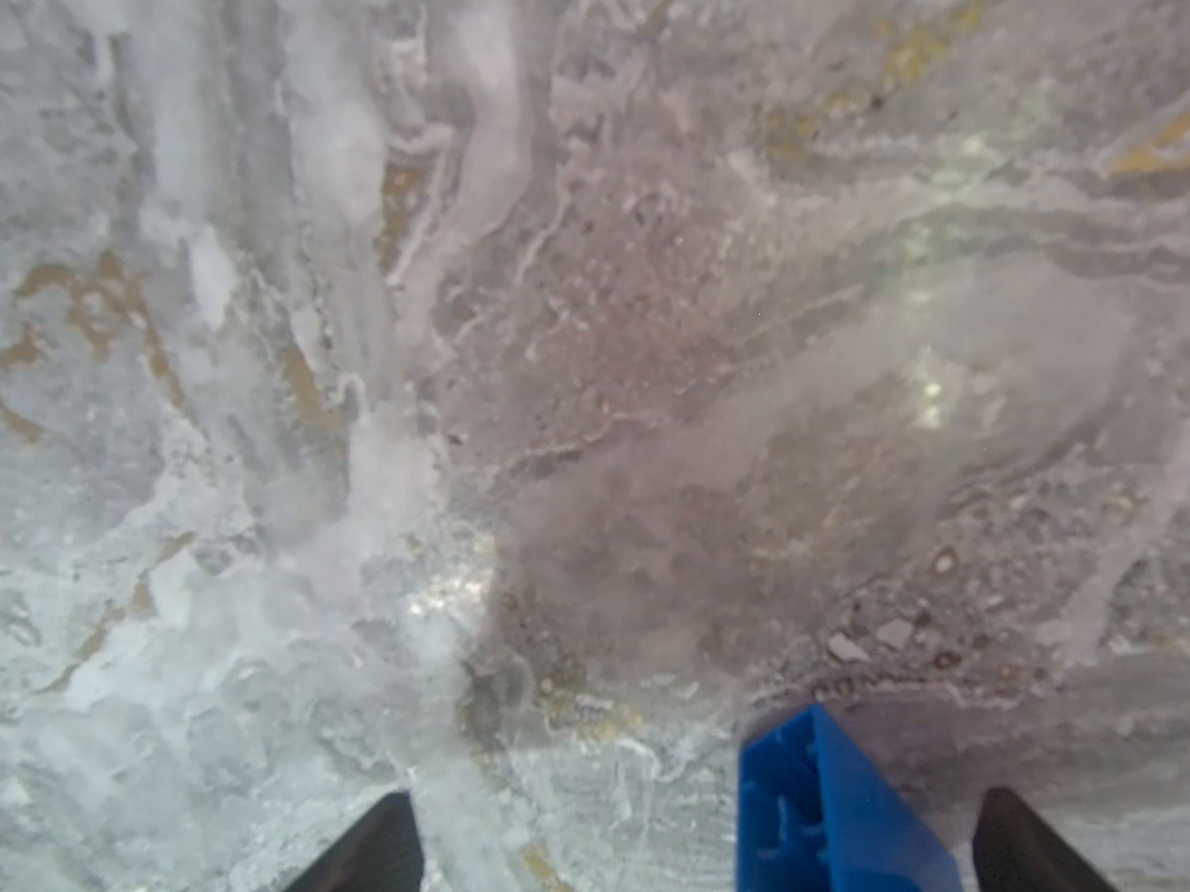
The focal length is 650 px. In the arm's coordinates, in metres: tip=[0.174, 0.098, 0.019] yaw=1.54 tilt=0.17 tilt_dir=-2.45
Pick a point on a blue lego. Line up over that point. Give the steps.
Blue lego: pixel (847, 884)
Spot straight below the gripper: (692, 768)
Error right in the picture ≈ 0.020 m
Error up in the picture ≈ 0.015 m (measured parallel to the ground, though from here the point appears below the landing spot)
Picture right, in the arm's axes = (cos(yaw), sin(yaw)) = (cos(1.54), sin(1.54)) = (0.031, 1.000)
Picture up, in the arm's axes = (-sin(yaw), cos(yaw)) = (-1.000, 0.031)
Move = error right × picture right + error up × picture up = 0.020 × (0.031, 1.000) + 0.015 × (-1.000, 0.031) = (-0.014, 0.020) m
Goal = tip + move = (0.174, 0.098) + (-0.014, 0.020) = (0.160, 0.118) m
Distance to move = √((-0.014)² + 0.020²) = 0.024 m
Lined up to begin with (within 0.02 m)? 0.024 ≥ 0.02, so no
